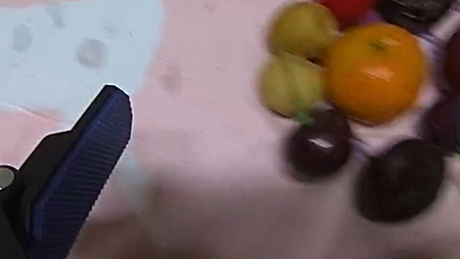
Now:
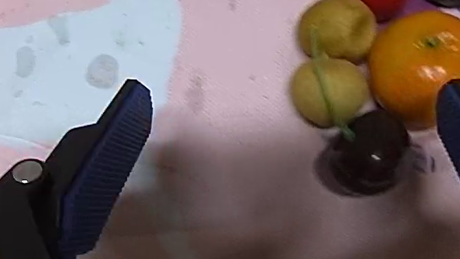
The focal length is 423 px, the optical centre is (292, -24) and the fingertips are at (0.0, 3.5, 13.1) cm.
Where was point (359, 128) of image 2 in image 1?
[318, 120]
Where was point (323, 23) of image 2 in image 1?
[288, 26]
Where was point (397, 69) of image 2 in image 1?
[349, 68]
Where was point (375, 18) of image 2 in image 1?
[337, 24]
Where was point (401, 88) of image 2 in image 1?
[351, 85]
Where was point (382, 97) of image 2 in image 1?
[335, 93]
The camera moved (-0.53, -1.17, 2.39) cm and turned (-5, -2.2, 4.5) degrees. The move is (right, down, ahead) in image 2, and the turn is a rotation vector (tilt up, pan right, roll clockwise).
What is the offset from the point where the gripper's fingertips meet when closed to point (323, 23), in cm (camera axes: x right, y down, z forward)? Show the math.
Same point in image 1: (288, 26)
Lens distortion: small
Without the rotation = (288, 26) rotated by (5, 2.2, -4.5) degrees = (307, -12)
Shift in y = -12 − 23 = -35 px
Pixels from centre = -12 − (-24) = 12 px
Depth = (focal length × move down − pixels from centre × move ahead) / shift = (423 × (-1.17) − 12 × 2.39) / (-35) = (-494.91 − 28.68) / (-35) = -523.59 / (-35) = 15.0 cm
Right of the camera = (x − centre x) × depth / focal length = (323 − 292) × 15.0 / 423 = 1.1 cm
Down from the camera = (y − centre y) × depth / focal length = (23 − (-24)) × 15.0 / 423 = 1.7 cm
From the fingertips = (right, down, depth) − fingertips = (1.1, 1.7, 15.0) − (0.0, 3.5, 13.1) = (1.1, -1.8, 1.9) cm
If I closed now, would that point be between the fingertips? no
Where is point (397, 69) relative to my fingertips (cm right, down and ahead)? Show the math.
Same point in image 1: (349, 68)
Lens distortion: small
Without the rotation = (349, 68) rotated by (5, 2.2, -4.5) degrees = (370, 25)
Shift in y = 25 − 69 = -44 px
Pixels from centre = 25 − (-24) = 49 px
Depth = (focal length × move down − pixels from centre × move ahead) / shift = (423 × (-1.17) − 49 × 2.39) / (-44) = (-494.91 − 117.11) / (-44) = -612.02 / (-44) = 13.9 cm
Right of the camera ≈ 3.6 cm
Down from the camera ≈ 3.2 cm
From the fingertips = (right, down, depth) − fingertips = (3.6, 3.2, 13.9) − (0.0, 3.5, 13.1) = (3.6, -0.3, 0.8) cm
If I closed now, would that point be between the fingertips? maybe
